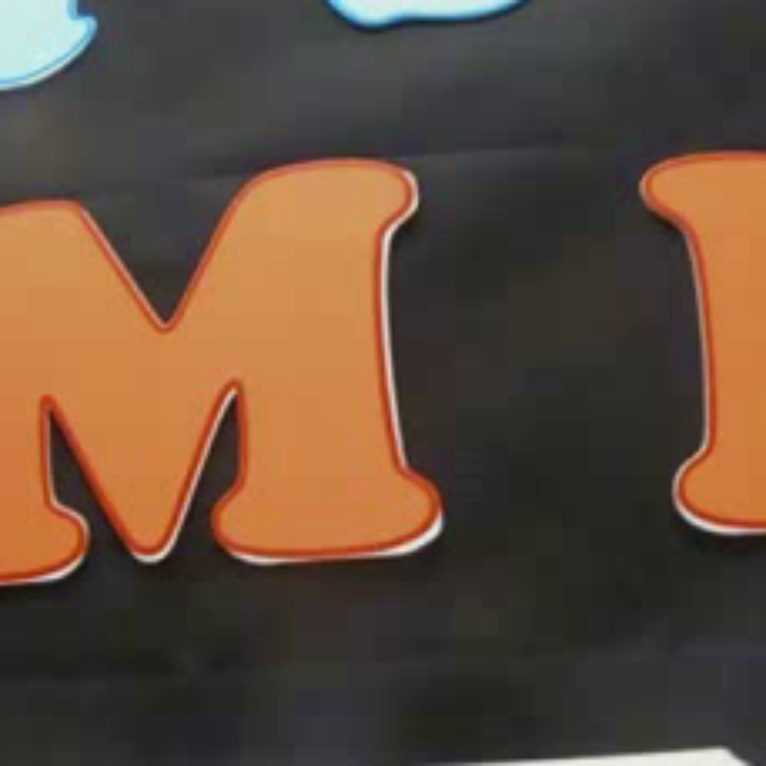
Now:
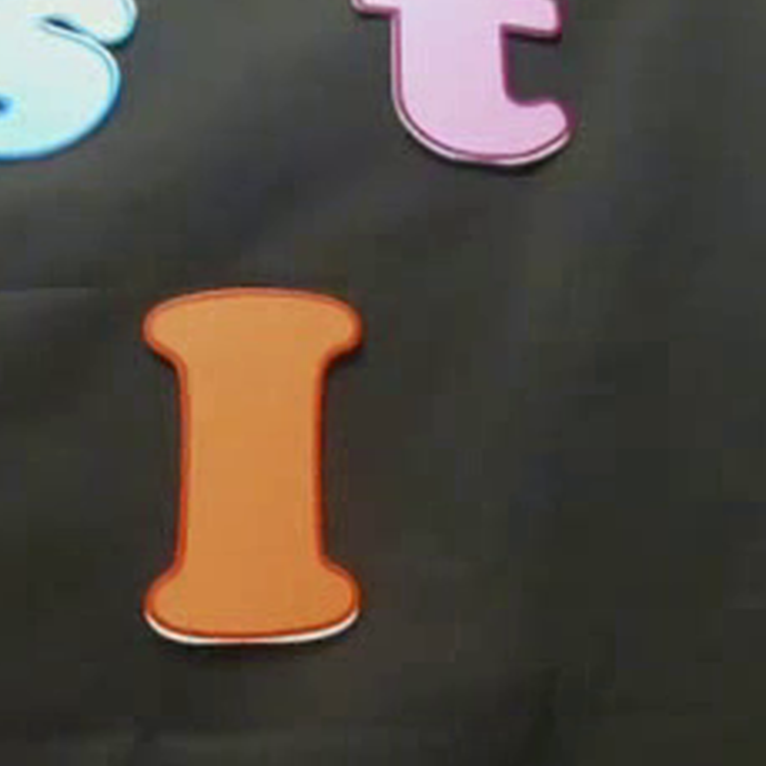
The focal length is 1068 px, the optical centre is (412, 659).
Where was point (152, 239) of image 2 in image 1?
[627, 98]
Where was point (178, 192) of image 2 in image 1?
[646, 53]
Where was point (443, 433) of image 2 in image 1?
out of view
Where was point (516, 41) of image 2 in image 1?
out of view
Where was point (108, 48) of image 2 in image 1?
out of view
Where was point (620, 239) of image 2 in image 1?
out of view
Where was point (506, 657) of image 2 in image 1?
out of view
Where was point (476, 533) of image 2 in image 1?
out of view
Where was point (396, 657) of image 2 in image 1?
out of view
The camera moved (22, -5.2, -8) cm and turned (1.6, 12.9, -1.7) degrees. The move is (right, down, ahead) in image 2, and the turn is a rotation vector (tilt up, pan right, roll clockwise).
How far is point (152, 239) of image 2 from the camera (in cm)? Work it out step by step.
Same point in image 1: (627, 98)
Lens distortion: too large to triangulate
Estimated depth ≈ 77.1 cm
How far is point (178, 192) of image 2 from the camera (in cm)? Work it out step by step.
Same point in image 1: (646, 53)
Lens distortion: too large to triangulate
Estimated depth ≈ 77.3 cm
